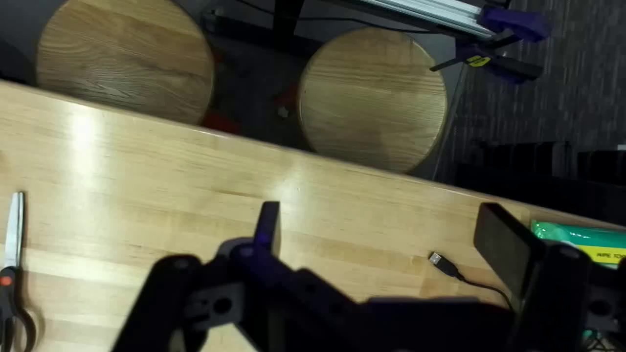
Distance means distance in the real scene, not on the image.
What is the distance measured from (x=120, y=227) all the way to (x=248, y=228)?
14.6 cm

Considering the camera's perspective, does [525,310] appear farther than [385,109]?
No

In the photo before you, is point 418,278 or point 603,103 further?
point 603,103

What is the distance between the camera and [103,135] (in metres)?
0.407

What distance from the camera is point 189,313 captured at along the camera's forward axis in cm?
9.4

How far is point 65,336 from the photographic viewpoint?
42.1 centimetres

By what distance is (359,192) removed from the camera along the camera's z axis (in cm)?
45.5

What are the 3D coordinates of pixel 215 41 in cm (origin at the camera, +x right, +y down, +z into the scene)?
(-37.4, -51.7, 137.6)

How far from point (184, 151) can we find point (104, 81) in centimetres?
44.8

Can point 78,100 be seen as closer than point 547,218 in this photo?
Yes

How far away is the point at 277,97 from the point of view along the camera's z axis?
143.1cm

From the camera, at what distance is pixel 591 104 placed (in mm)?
1608

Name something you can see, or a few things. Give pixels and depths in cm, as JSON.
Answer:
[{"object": "wooden table", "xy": [195, 195], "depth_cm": 42.6}, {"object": "black USB plug", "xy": [444, 264], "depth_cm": 47.5}, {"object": "green wipes pack", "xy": [582, 239], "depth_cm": 47.7}]

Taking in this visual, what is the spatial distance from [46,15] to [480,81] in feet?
5.577

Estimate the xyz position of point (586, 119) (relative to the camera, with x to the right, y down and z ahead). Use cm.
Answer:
(122.7, -25.7, 161.4)

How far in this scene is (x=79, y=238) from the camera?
1.351 feet

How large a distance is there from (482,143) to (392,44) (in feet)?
2.919

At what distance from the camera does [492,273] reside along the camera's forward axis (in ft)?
1.616
